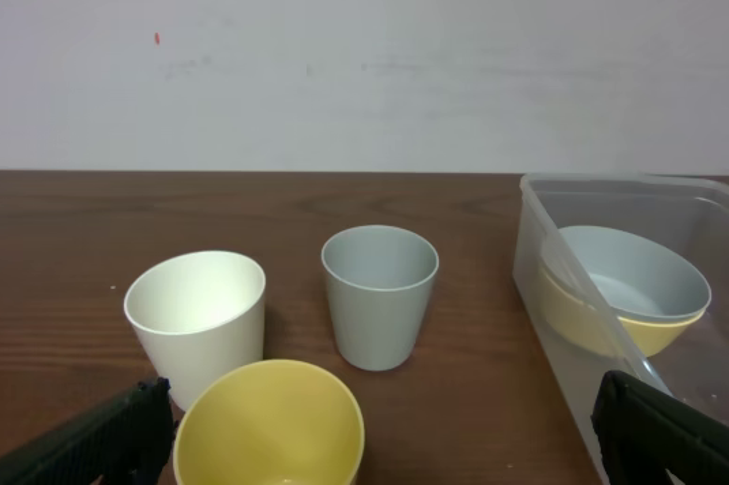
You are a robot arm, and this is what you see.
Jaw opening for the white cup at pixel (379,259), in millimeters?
65 millimeters.

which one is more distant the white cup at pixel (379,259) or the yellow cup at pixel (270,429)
The white cup.

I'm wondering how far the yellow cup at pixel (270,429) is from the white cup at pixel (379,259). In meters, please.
0.144 meters.

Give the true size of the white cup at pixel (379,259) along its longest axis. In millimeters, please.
100 millimeters.

